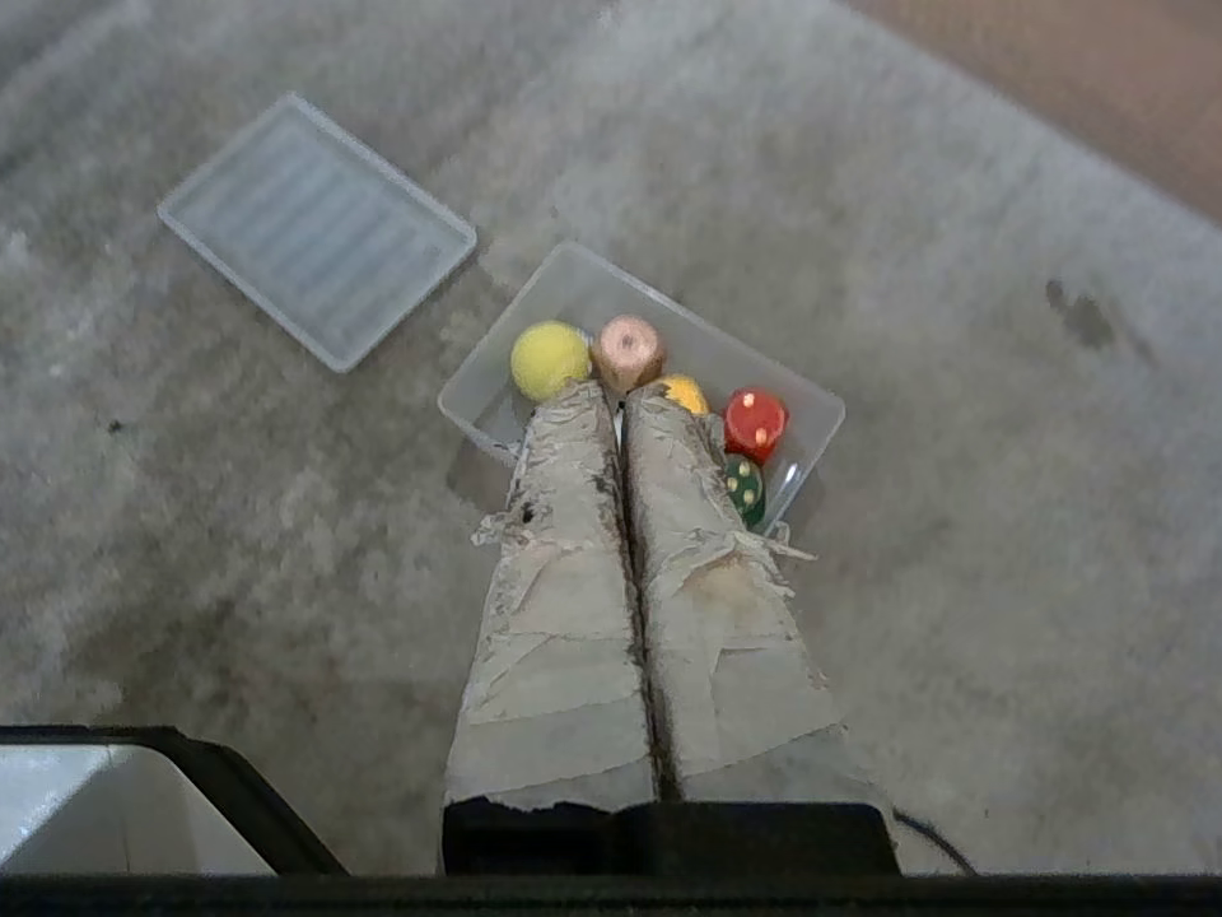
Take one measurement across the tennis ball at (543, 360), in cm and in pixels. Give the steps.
Actual size ≈ 6.5 cm
Opposite edges: (513, 377), (585, 338)
Apparent size = sqrt((585 - 513)^2 + (377 - 338)^2) = 82 px
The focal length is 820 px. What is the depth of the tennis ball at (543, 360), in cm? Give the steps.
Depth = focal length * actual size / apparent size = 820 * 6.5 / 82 = 65.0 cm
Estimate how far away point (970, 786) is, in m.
0.586
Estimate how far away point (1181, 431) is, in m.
0.658
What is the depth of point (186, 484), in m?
0.695
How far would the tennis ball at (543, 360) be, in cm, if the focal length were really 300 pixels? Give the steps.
Depth = focal length * actual size / apparent size = 300 * 6.5 / 82 = 23.8 cm
